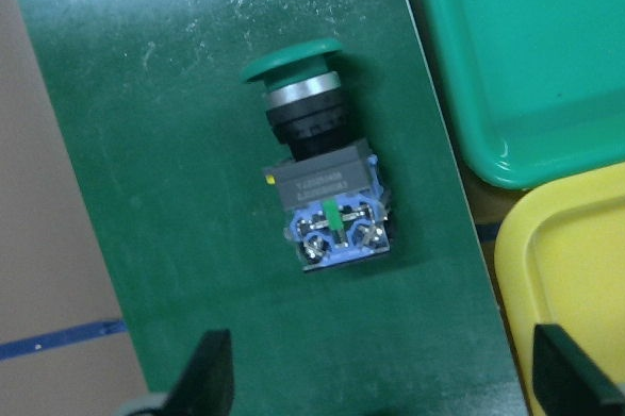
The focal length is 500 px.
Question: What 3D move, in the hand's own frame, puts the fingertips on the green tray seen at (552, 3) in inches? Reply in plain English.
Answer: 3.5 inches to the right, 4.9 inches up and 3.8 inches forward to get there.

